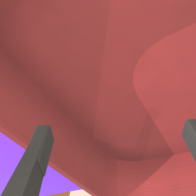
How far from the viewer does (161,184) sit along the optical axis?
0.226m

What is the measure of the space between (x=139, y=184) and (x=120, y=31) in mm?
199

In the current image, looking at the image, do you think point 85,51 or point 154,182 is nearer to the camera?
point 85,51

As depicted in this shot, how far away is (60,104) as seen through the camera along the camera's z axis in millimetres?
206

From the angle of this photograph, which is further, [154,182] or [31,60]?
[154,182]

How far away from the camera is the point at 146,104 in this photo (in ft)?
0.621

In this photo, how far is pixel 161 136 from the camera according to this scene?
22.1 cm

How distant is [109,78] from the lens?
17.3 centimetres

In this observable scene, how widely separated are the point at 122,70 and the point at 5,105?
10.5cm

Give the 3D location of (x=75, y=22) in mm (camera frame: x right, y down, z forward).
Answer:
(-18, -59, 141)

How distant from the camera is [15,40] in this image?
6.25 inches

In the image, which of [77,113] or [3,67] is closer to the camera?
[3,67]

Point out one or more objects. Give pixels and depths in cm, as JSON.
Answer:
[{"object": "bin", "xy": [108, 86], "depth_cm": 17.9}]

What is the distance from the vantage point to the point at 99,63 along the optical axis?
0.164 meters

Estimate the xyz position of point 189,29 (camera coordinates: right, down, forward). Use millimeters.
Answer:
(68, -51, 133)

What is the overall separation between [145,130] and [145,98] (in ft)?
0.169

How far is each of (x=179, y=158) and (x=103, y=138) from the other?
104 millimetres

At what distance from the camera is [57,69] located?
17.4 cm
